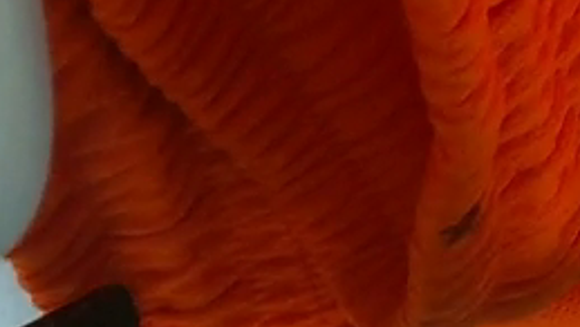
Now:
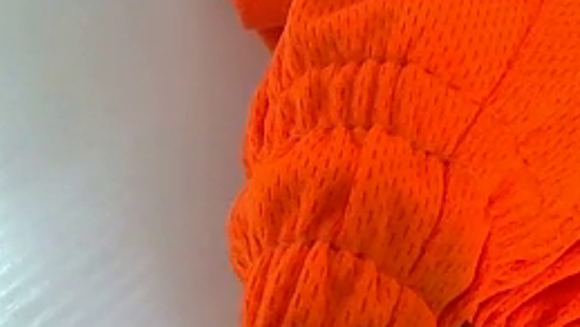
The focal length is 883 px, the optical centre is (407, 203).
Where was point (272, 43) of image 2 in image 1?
out of view
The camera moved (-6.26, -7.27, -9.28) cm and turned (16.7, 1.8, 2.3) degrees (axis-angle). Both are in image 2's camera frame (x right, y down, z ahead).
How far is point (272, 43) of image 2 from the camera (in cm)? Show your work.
Match in image 1: out of view, so can't triangulate
Depth ≈ 18.9 cm
